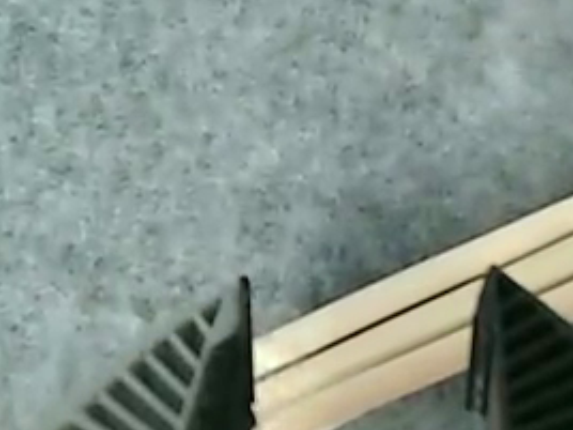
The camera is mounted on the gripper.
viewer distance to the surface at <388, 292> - 15 centimeters.
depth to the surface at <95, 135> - 16 centimeters.
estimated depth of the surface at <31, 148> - 16 centimeters.
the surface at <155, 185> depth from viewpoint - 16 centimeters.
